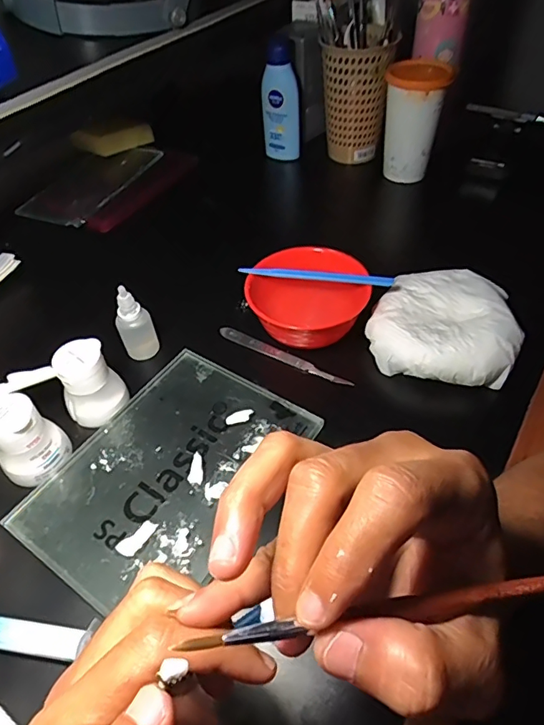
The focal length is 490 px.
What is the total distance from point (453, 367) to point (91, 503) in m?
0.298

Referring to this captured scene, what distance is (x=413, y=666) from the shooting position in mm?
135

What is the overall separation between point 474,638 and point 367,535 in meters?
0.053

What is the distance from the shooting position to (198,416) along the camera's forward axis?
40.5 centimetres

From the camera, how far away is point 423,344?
39.6cm

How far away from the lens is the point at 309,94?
0.678 meters

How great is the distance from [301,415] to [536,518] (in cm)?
19.0

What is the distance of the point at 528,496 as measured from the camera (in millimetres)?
261

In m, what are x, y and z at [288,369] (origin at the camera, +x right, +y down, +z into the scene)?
(0.015, 0.006, 0.442)

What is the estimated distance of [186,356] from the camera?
44.7 centimetres

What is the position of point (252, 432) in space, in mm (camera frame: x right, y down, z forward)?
(-16, 56, 384)

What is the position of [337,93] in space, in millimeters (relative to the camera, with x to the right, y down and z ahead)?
(84, -342, 618)

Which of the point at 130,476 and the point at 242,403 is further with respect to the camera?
the point at 242,403

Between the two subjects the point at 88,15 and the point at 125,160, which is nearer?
the point at 88,15

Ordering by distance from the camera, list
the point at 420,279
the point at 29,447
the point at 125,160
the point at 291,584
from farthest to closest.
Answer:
1. the point at 125,160
2. the point at 420,279
3. the point at 29,447
4. the point at 291,584

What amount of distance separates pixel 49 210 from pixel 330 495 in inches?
23.40

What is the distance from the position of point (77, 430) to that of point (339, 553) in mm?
319

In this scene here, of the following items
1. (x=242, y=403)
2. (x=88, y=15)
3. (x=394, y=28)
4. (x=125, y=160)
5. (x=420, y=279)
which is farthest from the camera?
(x=125, y=160)

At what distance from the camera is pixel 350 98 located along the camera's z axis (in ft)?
2.013

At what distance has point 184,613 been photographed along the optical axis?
6.65 inches

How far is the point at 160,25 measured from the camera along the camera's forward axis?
51.9 centimetres

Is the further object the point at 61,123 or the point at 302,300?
the point at 61,123

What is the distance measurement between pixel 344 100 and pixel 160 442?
1.627ft
